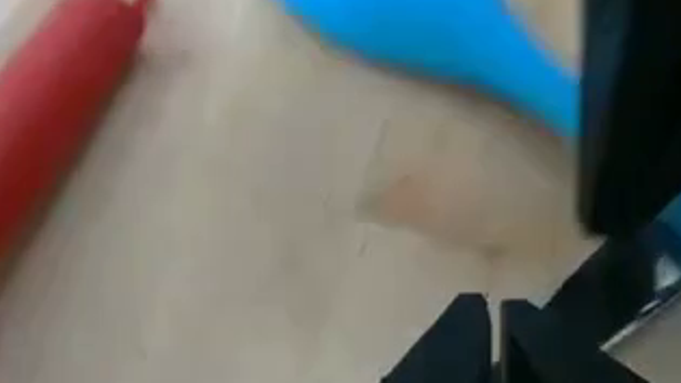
Question: By how much does the camera's distance to the spot at x=556, y=146 exceed its distance to the spot at x=364, y=293? Give it in centimeters. Digits only.
Answer: 2.4

Question: how far away is the spot at x=303, y=96 from the camera in this shot
Give it in centimeters. Digits only.
Answer: 18.3

Question: Give the 3D distance separating the spot at x=48, y=3 and the spot at x=556, y=146. Give it in centimeters. Digits only.
Answer: 14.1

Question: How far does the camera sit from the spot at x=515, y=366? Give it in centimeters. Digits only.
Answer: 8.9

Question: Say how far the spot at x=517, y=40 is from the spot at x=303, y=96. Give it in centimeters. Digits only.
Answer: 5.7

Question: Any idea how far the spot at x=364, y=293 is from the spot at x=515, y=366? Give it in centimeters. Digits only.
Answer: 6.5

Question: the spot at x=48, y=3 further than 50 cm from cam
(yes/no)
Answer: No

Question: Estimate the distance between the camera and the spot at x=517, y=40. Give it in centimeters. Digits only.
Answer: 17.6

